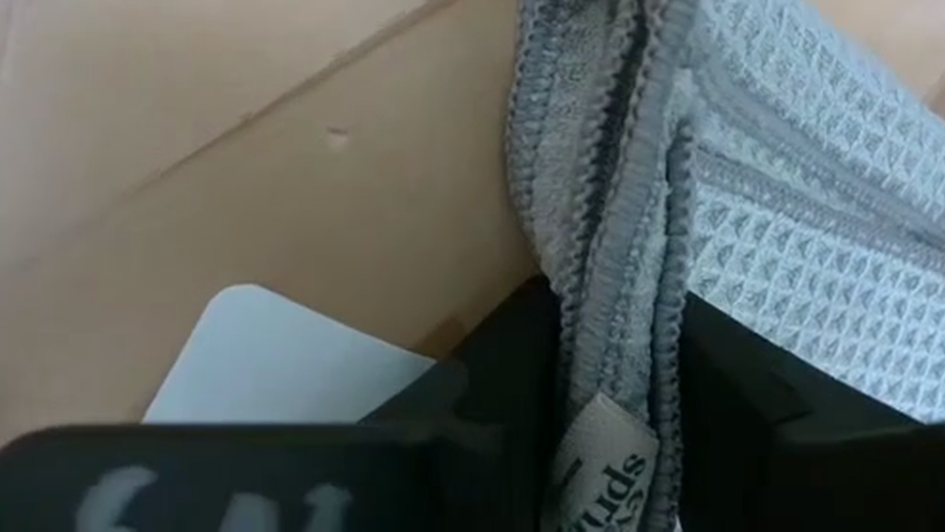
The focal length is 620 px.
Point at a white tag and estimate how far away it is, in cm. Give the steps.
Pixel: (601, 473)
Endpoints: (555, 458), (649, 483)
Span in pixels = √((649 - 555)² + (483 - 458)²) = 97 px
Physical span ≈ 1.3 cm
Depth = focal length · physical span / span in pixels = 620 · 1.3 / 97 = 8.3 cm
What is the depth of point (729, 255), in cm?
11.4
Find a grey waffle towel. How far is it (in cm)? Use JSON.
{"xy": [739, 171], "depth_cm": 11.3}
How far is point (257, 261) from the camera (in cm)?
8.2
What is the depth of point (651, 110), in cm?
8.3
